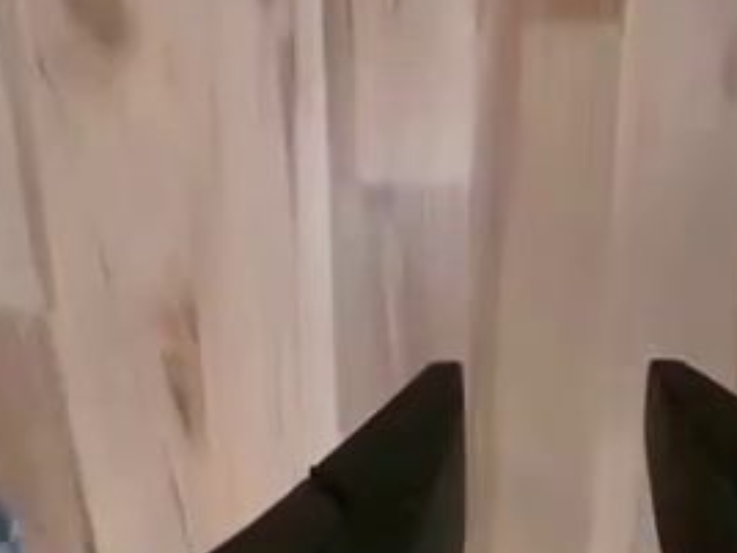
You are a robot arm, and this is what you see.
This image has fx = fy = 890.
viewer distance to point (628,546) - 31.6 cm.
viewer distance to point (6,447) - 32.2 cm.
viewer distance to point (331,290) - 29.1 cm.
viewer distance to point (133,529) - 33.0 cm.
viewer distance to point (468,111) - 26.6 cm.
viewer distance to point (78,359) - 30.7 cm.
